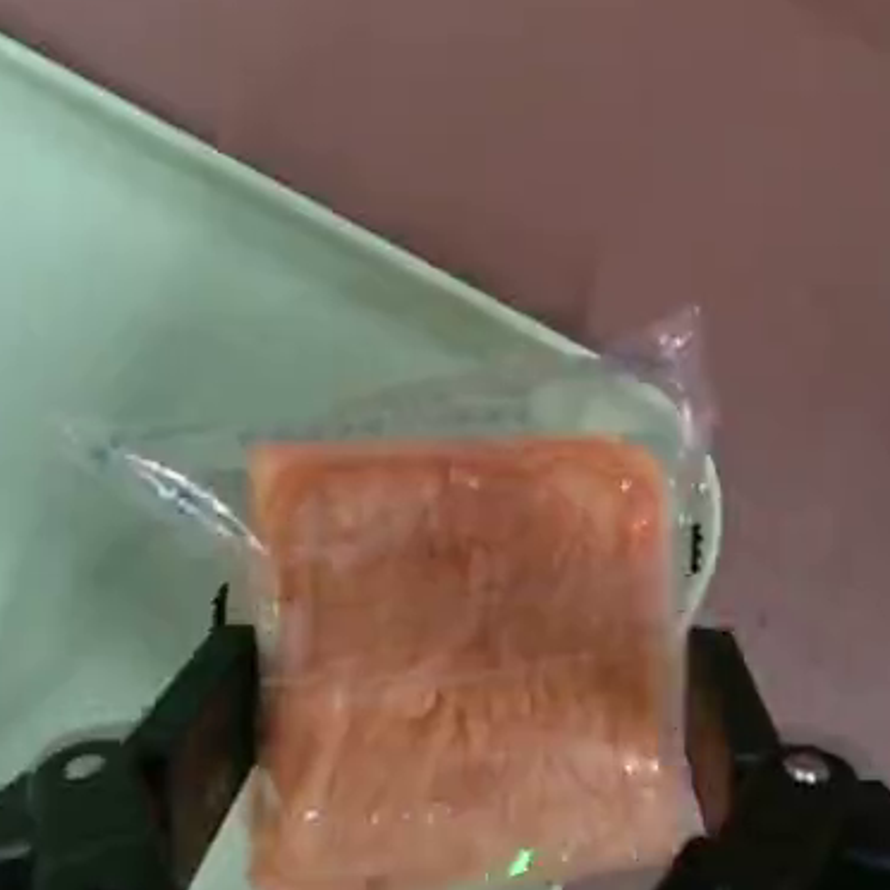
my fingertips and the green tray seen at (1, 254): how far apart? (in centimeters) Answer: approximately 12 cm
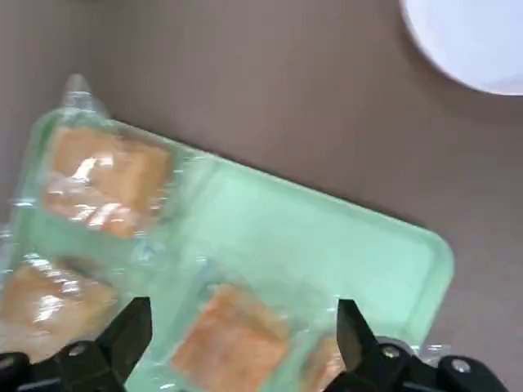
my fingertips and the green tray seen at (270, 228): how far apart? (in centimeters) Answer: approximately 13 cm
